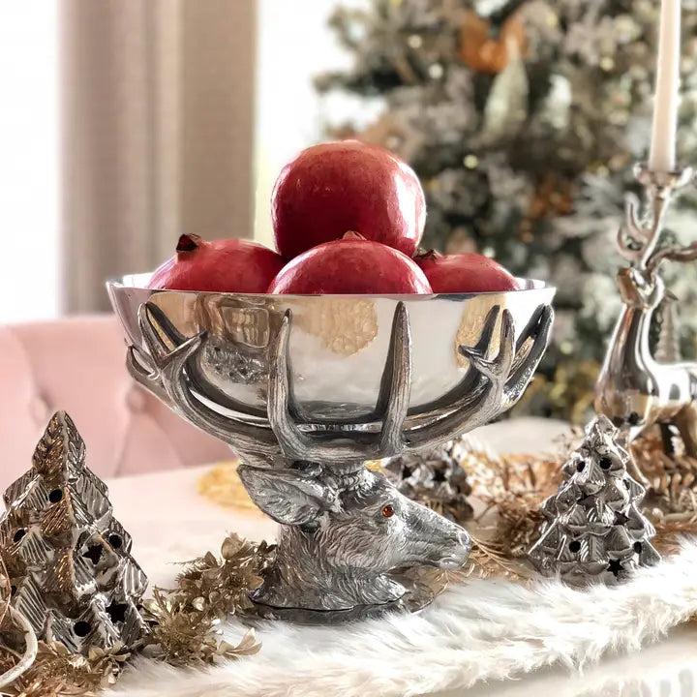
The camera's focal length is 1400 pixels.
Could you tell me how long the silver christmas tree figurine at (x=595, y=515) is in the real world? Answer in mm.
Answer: 114 mm
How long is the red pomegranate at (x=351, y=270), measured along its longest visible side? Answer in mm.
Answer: 87 mm
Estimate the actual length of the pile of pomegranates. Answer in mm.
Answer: 225 mm
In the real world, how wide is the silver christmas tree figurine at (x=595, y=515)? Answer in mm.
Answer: 74 mm
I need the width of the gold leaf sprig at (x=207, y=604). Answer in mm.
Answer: 67 mm
